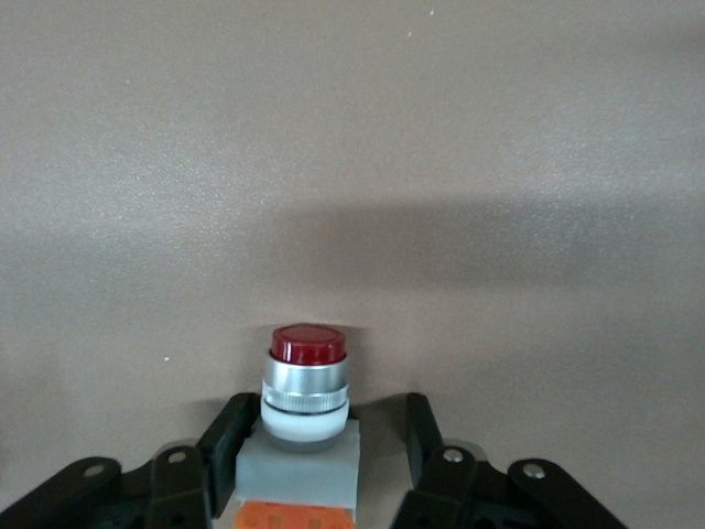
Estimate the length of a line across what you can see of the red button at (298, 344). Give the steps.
True size ≈ 2.2 cm
Opposite edges: (272, 344), (344, 344)
Apparent size = 344 - 272 = 72 px
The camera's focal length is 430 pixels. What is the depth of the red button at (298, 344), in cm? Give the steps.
Distance from the camera = focal length · true size / apparent size = 430 · 2.2 / 72 = 13.1 cm
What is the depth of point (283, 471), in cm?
12.7
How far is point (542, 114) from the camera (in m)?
0.143
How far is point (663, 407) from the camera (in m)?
0.155
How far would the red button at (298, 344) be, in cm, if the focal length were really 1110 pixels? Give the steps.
Distance from the camera = focal length · true size / apparent size = 1110 · 2.2 / 72 = 33.9 cm
